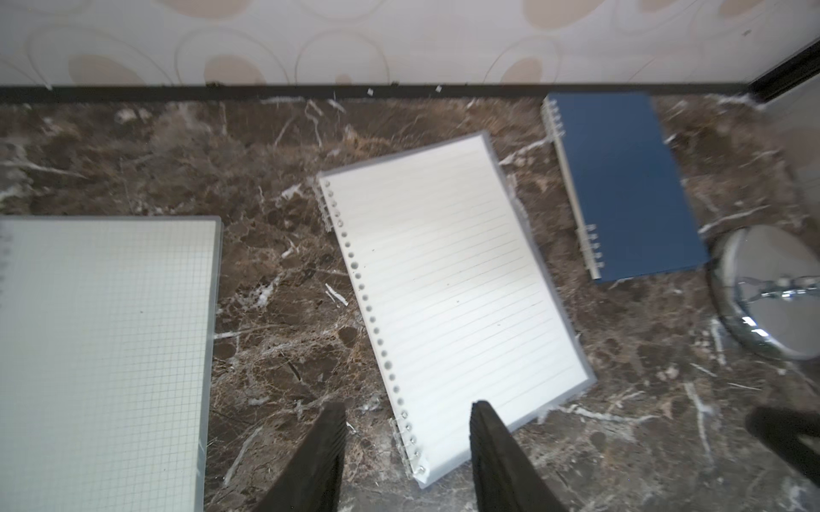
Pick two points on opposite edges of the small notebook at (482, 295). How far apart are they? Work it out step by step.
Physical span ≈ 18.8 cm
Edges: (367, 331), (548, 275)
Apparent span = √((548 − 367)² + (331 − 275)²) = 189 px
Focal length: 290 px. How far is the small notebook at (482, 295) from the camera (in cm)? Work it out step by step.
Depth = focal length × physical span / apparent span = 290 × 18.8 / 189 = 28.8 cm
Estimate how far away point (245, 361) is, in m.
0.230
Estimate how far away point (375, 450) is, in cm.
23.2
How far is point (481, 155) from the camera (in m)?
0.309
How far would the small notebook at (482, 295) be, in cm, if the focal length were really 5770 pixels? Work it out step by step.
Depth = focal length × physical span / apparent span = 5770 × 18.8 / 189 = 573.9 cm
